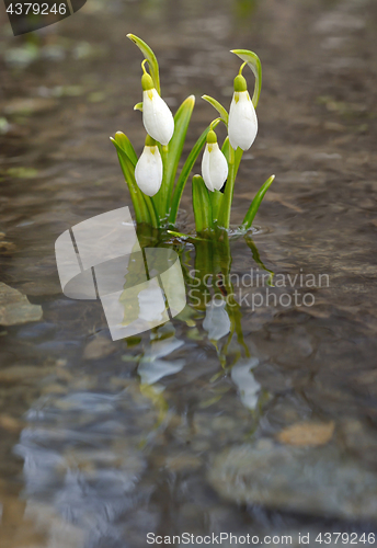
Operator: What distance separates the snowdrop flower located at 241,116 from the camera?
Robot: 34.5cm.
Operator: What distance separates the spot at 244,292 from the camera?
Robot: 36.5cm.
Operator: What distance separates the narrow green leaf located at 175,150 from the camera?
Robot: 39.6cm.
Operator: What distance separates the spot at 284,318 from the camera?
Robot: 34.8cm.
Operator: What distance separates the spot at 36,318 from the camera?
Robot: 34.9cm.
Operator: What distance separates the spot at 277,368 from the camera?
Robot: 32.2cm.
